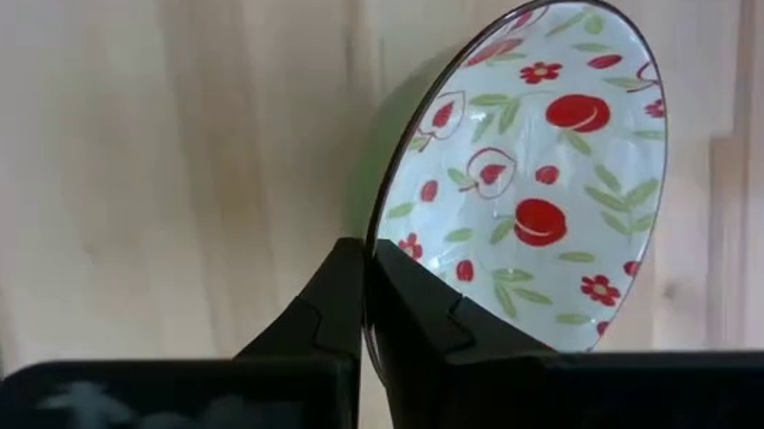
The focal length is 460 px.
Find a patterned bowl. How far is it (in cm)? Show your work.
Pixel: (519, 181)
Endpoints: (411, 80), (653, 217)
Size in the image = √((653 - 411)² + (217 - 80)²) = 278 px
Physical size ≈ 9.6 cm
Distance from the camera = focal length × physical size / size in the image = 460 × 9.6 / 278 = 15.9 cm
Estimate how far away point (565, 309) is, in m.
0.16
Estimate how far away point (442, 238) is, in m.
0.16
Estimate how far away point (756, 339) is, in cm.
23.7
